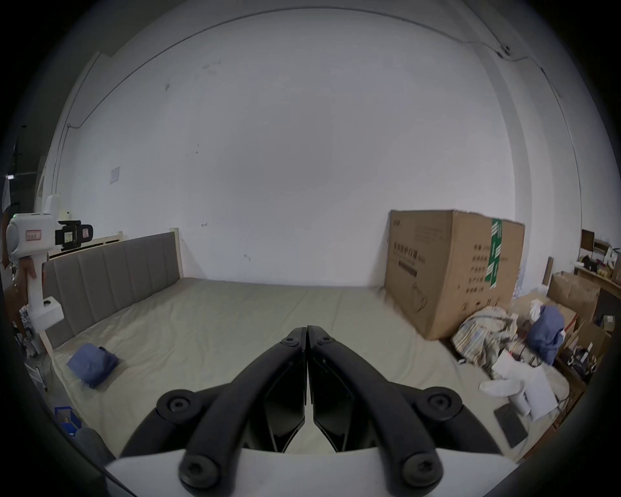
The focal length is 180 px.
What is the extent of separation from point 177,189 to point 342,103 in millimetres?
1357

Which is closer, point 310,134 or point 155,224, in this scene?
point 310,134

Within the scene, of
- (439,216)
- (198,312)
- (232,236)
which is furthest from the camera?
(232,236)

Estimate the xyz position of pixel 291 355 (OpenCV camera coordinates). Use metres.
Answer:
(-0.009, 0.049, 0.075)

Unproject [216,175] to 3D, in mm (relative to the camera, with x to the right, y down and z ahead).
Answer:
(-657, -515, 1111)

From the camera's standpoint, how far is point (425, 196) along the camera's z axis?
1.014 metres

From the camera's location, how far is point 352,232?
1.108 metres

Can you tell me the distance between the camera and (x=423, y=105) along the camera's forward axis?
2.888 feet

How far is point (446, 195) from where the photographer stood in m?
0.992

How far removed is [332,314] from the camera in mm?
801

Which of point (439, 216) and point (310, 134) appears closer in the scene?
point (439, 216)

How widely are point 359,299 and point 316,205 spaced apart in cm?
60.1

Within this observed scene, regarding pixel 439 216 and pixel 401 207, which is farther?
pixel 401 207

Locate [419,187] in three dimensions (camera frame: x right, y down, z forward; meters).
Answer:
(0.701, -0.396, 1.008)

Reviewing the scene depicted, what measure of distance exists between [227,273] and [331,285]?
2.379ft

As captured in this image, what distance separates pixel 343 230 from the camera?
3.646 ft

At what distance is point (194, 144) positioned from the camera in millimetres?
1082

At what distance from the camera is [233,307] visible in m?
0.809

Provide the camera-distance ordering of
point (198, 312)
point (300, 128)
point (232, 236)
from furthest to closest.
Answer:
point (232, 236), point (300, 128), point (198, 312)

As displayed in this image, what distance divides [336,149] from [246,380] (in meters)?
1.190

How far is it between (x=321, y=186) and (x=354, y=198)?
0.212m

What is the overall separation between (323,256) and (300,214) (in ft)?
0.974

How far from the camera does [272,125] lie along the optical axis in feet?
3.369
